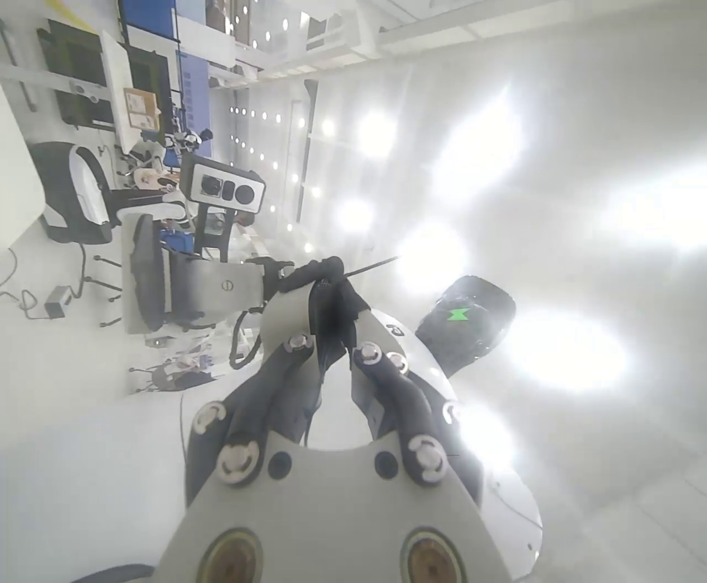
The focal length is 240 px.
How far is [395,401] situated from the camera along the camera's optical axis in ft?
0.239

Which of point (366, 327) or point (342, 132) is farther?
point (342, 132)

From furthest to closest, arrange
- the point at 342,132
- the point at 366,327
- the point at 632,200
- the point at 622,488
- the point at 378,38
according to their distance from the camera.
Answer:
1. the point at 342,132
2. the point at 378,38
3. the point at 622,488
4. the point at 632,200
5. the point at 366,327

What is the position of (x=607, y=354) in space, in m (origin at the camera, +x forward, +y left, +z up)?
(2.758, -3.003, -0.730)

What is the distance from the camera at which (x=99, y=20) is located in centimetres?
288.8

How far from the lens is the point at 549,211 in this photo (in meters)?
2.866

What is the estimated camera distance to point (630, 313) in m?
2.556

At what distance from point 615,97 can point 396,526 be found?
157.28 inches

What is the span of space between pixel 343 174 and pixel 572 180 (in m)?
3.633

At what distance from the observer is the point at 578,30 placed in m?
2.493

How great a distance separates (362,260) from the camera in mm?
5107

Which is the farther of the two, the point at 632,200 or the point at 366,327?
the point at 632,200

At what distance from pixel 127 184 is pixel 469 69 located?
459.2 centimetres

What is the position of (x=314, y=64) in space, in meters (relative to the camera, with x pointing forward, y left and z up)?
(4.817, 0.511, 4.401)

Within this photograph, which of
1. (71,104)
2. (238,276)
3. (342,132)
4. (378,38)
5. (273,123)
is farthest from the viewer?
(273,123)

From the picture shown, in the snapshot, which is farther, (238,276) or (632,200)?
(632,200)

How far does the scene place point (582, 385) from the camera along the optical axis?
2936 mm

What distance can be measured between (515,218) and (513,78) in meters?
1.632

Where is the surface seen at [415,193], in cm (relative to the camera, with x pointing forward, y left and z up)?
(409.8, -125.0, 160.3)

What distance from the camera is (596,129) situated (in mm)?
2496

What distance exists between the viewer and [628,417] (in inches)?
108.25

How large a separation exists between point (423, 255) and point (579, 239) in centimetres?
188.4

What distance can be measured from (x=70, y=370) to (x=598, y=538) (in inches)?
229.49
